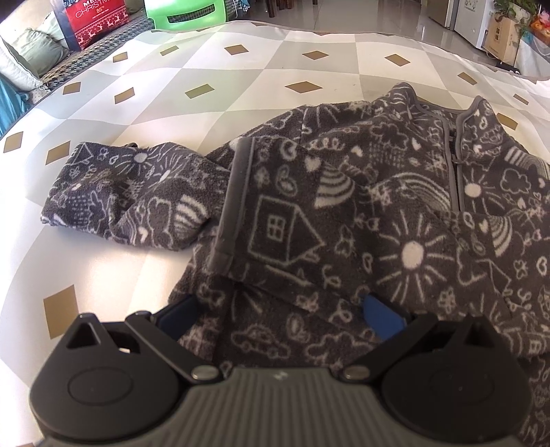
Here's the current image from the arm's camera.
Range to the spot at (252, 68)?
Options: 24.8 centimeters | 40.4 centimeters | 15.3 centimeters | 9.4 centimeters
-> 40.4 centimeters
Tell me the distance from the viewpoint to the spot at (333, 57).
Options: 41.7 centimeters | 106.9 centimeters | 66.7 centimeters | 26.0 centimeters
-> 41.7 centimeters
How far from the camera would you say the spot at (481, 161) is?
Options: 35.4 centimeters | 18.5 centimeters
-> 18.5 centimeters
